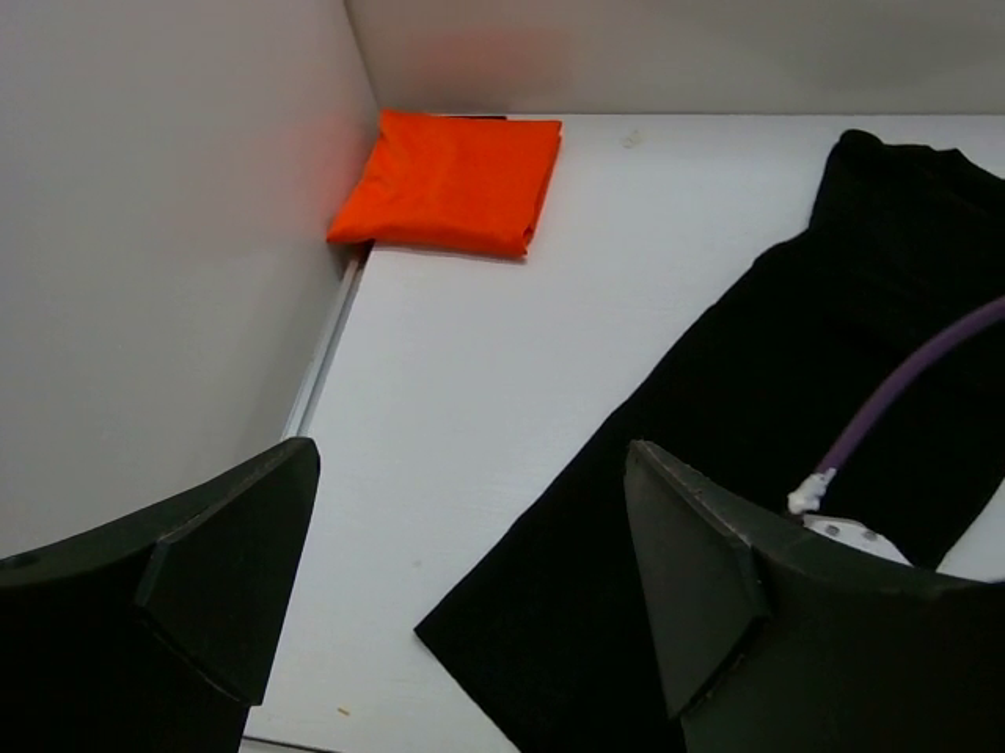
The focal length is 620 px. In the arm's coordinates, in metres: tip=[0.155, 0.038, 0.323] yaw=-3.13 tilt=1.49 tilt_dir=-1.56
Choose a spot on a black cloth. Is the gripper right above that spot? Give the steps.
Black cloth: pixel (542, 631)
Going straight down, the gripper lands at: (518, 675)
Gap right in the picture ≈ 0.018 m
Gap up in the picture ≈ 0.028 m
Picture right, in the arm's axes = (cos(yaw), sin(yaw)) = (cos(-3.13), sin(-3.13)) = (-1.000, -0.012)
Picture up, in the arm's axes = (-sin(yaw), cos(yaw)) = (0.012, -1.000)
Move = gap right × picture right + gap up × picture up = 0.018 × (-1.000, -0.012) + 0.028 × (0.012, -1.000) = (-0.018, -0.028) m
Target = tip + move = (0.155, 0.038) + (-0.018, -0.028) = (0.137, 0.010) m
Length of the move = √((-0.018)² + (-0.028)²) = 0.033 m
Lined up (within 0.02 m)? 0.033 ≥ 0.02, so no
